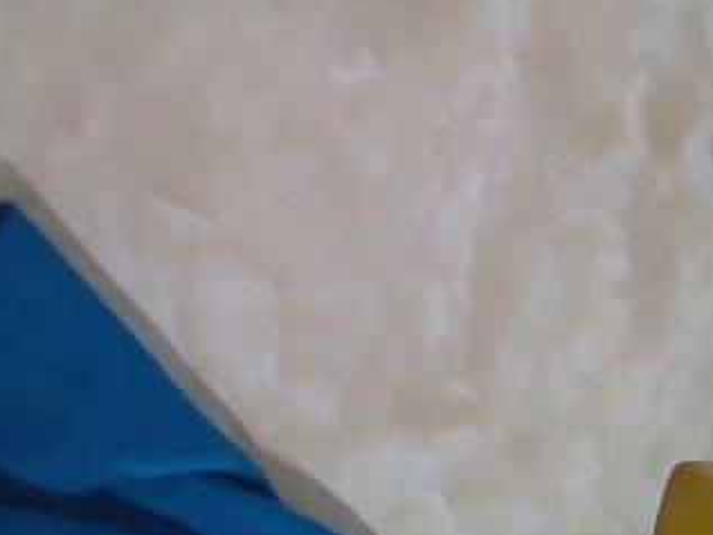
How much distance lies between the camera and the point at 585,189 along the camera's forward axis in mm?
324

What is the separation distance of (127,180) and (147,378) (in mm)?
47

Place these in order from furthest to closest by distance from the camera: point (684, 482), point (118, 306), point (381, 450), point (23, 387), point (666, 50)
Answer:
point (666, 50) → point (381, 450) → point (118, 306) → point (23, 387) → point (684, 482)

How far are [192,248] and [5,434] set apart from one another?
0.06 m

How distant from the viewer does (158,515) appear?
0.722ft

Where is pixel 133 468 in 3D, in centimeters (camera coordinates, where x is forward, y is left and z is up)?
(21.0, 5.3, -4.8)

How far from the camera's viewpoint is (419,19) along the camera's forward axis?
25.1cm

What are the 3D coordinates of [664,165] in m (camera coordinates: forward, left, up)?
(0.354, -0.116, 0.040)

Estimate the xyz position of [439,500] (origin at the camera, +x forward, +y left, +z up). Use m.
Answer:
(0.312, -0.027, -0.077)

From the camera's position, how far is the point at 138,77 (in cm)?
19.7

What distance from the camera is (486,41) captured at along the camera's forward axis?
0.27 metres

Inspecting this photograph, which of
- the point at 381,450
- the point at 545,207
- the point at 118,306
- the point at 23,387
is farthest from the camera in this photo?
the point at 545,207

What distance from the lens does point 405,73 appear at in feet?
0.83

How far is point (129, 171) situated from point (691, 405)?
0.30 m

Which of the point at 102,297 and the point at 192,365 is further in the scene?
the point at 192,365

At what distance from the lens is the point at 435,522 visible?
0.31 meters

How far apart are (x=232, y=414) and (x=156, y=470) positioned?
0.03 metres

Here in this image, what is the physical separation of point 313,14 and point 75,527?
138mm

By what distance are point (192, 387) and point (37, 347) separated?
2.05 inches

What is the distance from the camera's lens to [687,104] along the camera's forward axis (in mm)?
355

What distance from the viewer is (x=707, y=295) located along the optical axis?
0.40 meters

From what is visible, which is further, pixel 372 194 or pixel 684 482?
pixel 372 194

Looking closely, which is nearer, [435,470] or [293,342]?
[293,342]
